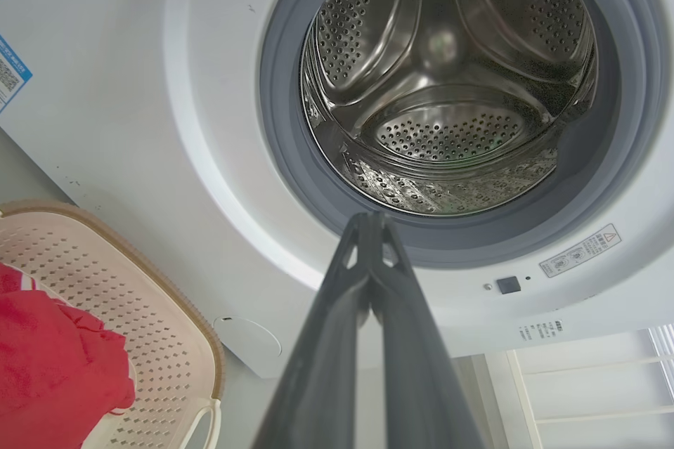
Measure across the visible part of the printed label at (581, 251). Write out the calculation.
Real size: about 8.1 cm
Edges: (545, 272), (616, 232)
Size in pixels = sqrt((616 - 545)^2 + (272 - 232)^2) = 81 px
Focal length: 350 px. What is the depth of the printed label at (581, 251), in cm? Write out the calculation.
Distance from the camera = focal length * real size / size in pixels = 350 * 8.1 / 81 = 35.0 cm
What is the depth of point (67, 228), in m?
0.338
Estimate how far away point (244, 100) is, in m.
0.330
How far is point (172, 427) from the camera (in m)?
0.385
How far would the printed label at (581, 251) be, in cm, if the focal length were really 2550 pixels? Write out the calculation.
Distance from the camera = focal length * real size / size in pixels = 2550 * 8.1 / 81 = 255.0 cm
